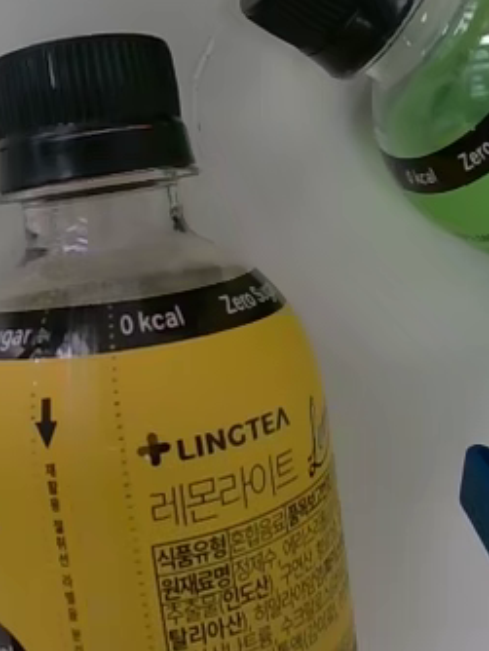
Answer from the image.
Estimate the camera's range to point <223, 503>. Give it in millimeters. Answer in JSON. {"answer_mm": 104}
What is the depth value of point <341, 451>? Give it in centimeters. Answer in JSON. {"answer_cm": 18.4}
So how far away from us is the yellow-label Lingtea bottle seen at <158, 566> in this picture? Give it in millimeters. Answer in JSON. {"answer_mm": 102}
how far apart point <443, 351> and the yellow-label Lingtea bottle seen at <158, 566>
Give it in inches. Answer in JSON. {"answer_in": 4.3}
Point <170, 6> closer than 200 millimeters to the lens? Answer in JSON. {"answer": true}
